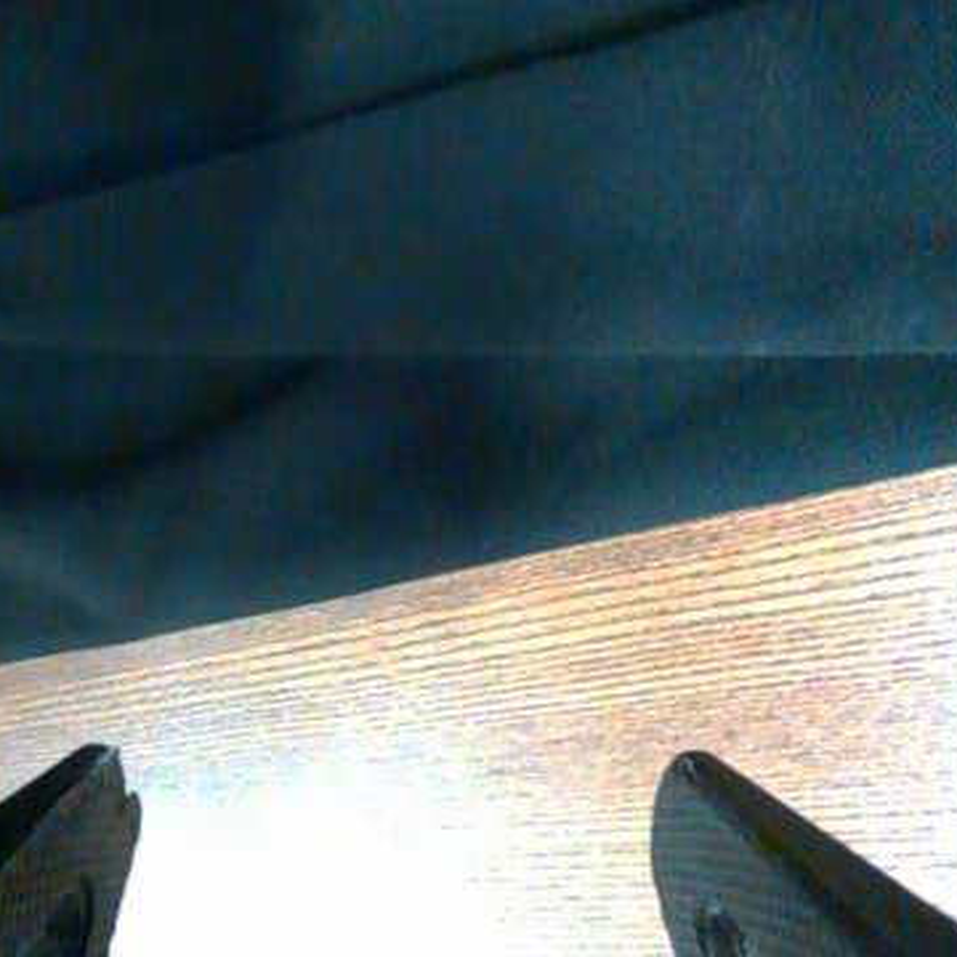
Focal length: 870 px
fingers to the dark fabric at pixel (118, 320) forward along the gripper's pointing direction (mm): 122
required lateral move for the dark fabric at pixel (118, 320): left
